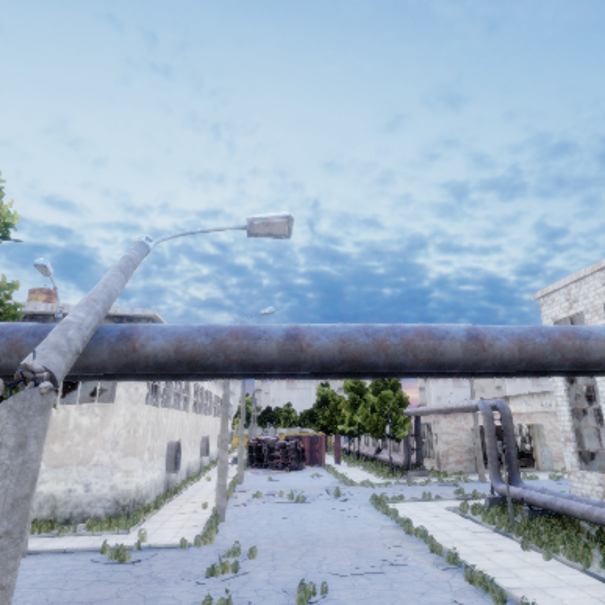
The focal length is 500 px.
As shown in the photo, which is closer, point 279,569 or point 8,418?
point 8,418

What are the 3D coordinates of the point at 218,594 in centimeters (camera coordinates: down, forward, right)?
(770, 1452, -219)

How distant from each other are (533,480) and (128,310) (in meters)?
31.6

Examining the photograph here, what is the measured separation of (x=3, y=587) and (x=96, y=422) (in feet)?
79.5

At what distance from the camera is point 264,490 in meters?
37.1

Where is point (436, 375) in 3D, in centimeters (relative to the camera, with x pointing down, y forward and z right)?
(100, 709, 190)

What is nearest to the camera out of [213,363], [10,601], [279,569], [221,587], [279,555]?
[10,601]

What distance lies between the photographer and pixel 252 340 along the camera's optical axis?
5.90m

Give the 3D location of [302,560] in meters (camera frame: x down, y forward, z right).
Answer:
(8.45, 17.76, 0.07)

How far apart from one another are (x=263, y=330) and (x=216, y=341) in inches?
21.6

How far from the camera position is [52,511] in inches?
1005

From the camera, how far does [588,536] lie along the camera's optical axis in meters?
19.1

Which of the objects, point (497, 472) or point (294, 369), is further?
point (497, 472)

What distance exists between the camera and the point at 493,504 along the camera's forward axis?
2643 cm

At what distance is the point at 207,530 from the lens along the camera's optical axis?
2071 centimetres

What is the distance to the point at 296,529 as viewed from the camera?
22989 millimetres

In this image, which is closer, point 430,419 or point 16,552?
point 16,552

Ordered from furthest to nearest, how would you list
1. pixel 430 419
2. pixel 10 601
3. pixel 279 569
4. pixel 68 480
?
1. pixel 430 419
2. pixel 68 480
3. pixel 279 569
4. pixel 10 601

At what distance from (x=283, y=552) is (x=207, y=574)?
356cm

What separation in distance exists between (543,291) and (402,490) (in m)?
16.3

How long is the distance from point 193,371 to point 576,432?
26.5 metres

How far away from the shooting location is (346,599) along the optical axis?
1375 cm

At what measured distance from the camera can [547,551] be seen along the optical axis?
16697mm
